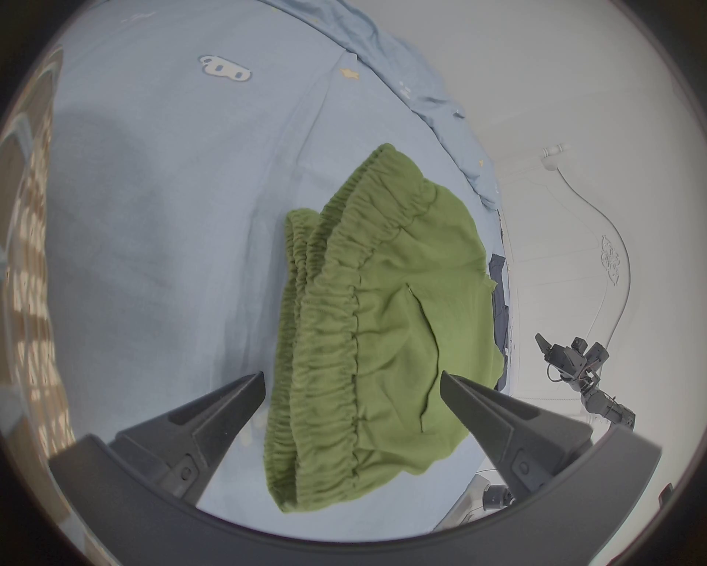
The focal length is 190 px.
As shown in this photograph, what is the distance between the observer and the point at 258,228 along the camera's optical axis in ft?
0.324

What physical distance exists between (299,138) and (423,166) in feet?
0.763

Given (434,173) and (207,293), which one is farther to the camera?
(434,173)

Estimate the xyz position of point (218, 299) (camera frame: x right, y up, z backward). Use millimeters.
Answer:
(-65, -8, -81)

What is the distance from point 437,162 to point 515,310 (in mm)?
853

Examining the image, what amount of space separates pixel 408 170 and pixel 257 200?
8.4 cm

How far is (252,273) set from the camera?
94 millimetres

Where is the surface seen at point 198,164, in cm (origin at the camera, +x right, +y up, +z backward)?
(-8.6, 6.7, -7.7)

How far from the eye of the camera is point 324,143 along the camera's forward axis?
5.52 inches

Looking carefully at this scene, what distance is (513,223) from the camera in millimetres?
834

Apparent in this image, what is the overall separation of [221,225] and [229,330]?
2.13 inches

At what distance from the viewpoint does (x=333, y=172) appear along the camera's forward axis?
0.143 meters

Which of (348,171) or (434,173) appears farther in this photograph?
(434,173)

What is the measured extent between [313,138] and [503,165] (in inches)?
54.35

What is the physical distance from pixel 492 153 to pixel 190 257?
164.7 cm

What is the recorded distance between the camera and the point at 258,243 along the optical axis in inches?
3.87

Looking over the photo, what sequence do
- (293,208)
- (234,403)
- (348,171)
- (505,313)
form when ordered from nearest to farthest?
(234,403), (293,208), (348,171), (505,313)

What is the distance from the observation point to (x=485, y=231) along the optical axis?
54.1 cm

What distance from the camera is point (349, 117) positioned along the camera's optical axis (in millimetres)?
169

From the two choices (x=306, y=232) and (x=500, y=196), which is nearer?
(x=306, y=232)

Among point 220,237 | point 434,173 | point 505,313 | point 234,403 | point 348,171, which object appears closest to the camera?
point 234,403

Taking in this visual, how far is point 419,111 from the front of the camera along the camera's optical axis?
31.8cm

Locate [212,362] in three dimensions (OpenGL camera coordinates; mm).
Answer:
(-67, -38, -74)
